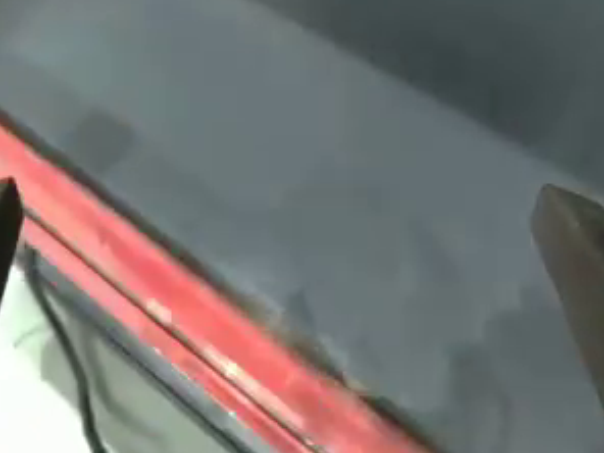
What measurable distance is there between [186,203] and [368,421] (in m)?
0.136

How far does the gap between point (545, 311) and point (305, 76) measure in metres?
0.170

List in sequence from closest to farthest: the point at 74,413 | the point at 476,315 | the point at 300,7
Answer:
the point at 476,315, the point at 300,7, the point at 74,413

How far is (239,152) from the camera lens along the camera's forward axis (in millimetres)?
346

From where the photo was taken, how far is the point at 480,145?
13.51 inches

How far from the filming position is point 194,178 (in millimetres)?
340

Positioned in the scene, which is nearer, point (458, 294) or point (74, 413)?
point (458, 294)

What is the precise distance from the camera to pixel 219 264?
0.319m

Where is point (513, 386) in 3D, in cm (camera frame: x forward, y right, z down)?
(29.4, 8.9, 6.8)

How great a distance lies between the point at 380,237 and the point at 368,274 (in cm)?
2.0

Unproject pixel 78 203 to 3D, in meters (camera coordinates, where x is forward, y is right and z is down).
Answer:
(0.338, -0.117, -0.012)

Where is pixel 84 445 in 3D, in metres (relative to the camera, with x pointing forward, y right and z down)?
(1.148, -0.388, 0.392)

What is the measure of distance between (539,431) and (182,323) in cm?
16.3

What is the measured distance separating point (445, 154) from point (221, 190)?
114 millimetres

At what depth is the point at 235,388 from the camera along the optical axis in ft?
0.993

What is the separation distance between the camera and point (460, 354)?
300 millimetres

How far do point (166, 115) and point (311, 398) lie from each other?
0.169m

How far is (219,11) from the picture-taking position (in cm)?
38.7

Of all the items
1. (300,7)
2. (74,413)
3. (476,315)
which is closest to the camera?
(476,315)

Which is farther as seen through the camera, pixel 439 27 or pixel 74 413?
pixel 74 413

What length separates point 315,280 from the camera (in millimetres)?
315

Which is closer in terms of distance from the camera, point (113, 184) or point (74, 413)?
point (113, 184)

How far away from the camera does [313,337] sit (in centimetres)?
30.4
